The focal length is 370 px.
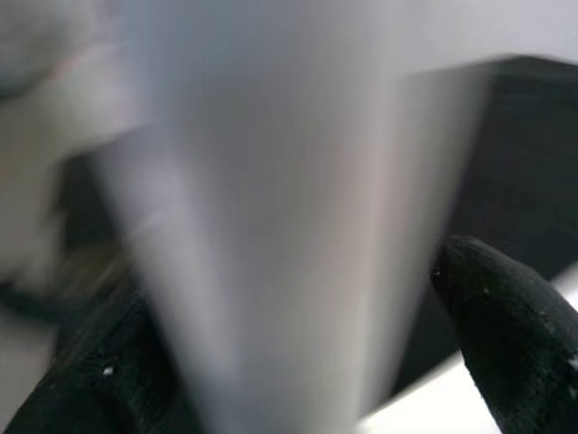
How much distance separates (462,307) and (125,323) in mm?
69

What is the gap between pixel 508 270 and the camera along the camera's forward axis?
0.242ft

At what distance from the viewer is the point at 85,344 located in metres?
0.063

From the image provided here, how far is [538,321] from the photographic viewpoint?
62 millimetres

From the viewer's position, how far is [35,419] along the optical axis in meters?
0.057

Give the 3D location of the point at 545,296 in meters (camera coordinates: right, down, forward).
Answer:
(0.046, 0.015, 0.066)

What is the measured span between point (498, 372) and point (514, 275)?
1.9 cm

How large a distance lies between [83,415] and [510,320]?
7.6 centimetres

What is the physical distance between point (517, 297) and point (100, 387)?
0.075 metres

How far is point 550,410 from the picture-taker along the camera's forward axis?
6.0cm

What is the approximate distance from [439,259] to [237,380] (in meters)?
0.058

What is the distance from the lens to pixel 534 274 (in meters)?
0.073

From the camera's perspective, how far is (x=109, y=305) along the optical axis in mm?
71

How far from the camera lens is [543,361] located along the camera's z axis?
0.200 feet

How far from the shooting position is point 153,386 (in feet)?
0.232

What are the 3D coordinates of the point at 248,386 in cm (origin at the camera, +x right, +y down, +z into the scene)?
(-0.8, 3.4, 7.1)

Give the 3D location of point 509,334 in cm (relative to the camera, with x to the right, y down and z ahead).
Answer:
(4.1, 2.2, 6.8)

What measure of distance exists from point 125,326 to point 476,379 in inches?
2.79
